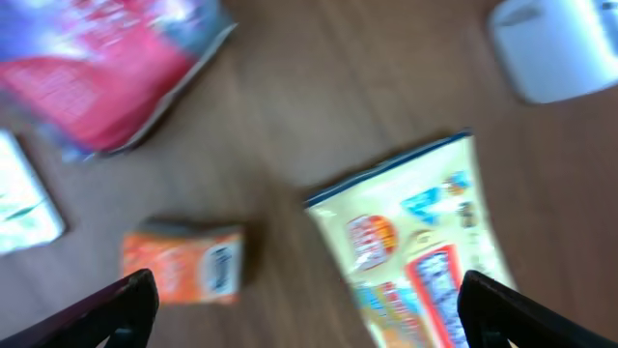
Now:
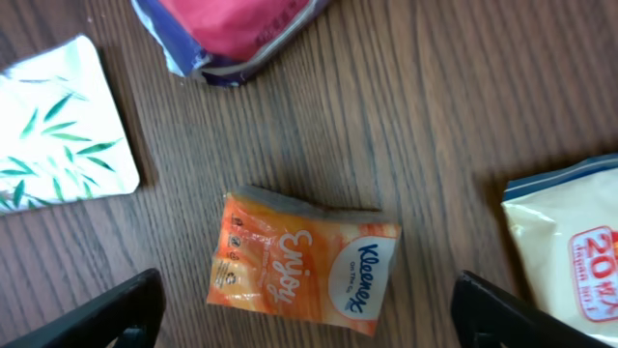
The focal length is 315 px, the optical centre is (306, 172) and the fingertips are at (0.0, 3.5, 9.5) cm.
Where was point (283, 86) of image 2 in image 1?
[159, 149]
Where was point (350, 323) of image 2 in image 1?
[216, 298]
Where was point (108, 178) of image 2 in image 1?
[36, 232]
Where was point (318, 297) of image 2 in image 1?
[194, 285]
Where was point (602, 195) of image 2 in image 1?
[364, 195]
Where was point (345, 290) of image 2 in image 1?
[210, 278]
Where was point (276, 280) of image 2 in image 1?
[167, 280]
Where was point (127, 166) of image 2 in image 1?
[50, 221]
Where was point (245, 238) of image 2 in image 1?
[142, 257]
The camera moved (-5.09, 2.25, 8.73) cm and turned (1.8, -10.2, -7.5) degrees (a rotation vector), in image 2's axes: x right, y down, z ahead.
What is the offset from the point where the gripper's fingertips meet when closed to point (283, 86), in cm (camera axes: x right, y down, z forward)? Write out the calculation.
Match in image 1: (159, 149)
Lens distortion: small
Corrected for the turn = (159, 149) rotated by (-1.8, 10.2, 7.5) degrees = (226, 146)
Disparity in y = 146 - 86 = 60 px
Pixels from centre = 146 - 172 = -26 px
Depth = (focal length * move down - pixels from centre * move ahead) / disparity = (315 * 2.25 - (-26) * 8.73) / 60 = (708.75 - (-226.98)) / 60 = 935.73 / 60 = 15.6 cm
Right of the camera = (x - centre x) * depth / focal length = (283 - 306) * 15.6 / 315 = -1.1 cm
Down from the camera = (y - centre y) * depth / focal length = (86 - 172) * 15.6 / 315 = -4.3 cm
From the fingertips = (right, down, depth) - fingertips = (-1.1, -4.3, 15.6) - (0.0, 3.5, 9.5) = (-1.1, -7.8, 6.1) cm
Between the fingers? no
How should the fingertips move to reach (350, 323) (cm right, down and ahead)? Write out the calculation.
Match in image 1: (216, 298)
Lens distortion: small
Corrected for the turn = (216, 298) rotated by (-1.8, 10.2, 7.5) degrees = (258, 296)
Disparity in x = 258 - 350 = -92 px
Pixels from centre = 258 - 306 = -48 px
Depth = (focal length * move right - pixels from centre * move ahead) / disparity = (315 * (-5.09) - (-48) * 8.73) / (-92) = (-1603.35 - (-419.04)) / (-92) = -1184.31 / (-92) = 12.9 cm
Right of the camera = (x - centre x) * depth / focal length = (350 - 306) * 12.9 / 315 = 1.8 cm
Down from the camera = (y - centre y) * depth / focal length = (323 - 172) * 12.9 / 315 = 6.2 cm
From the fingertips = (right, down, depth) - fingertips = (1.8, 6.2, 12.9) - (0.0, 3.5, 9.5) = (1.8, 2.7, 3.4) cm
Between the fingers? no
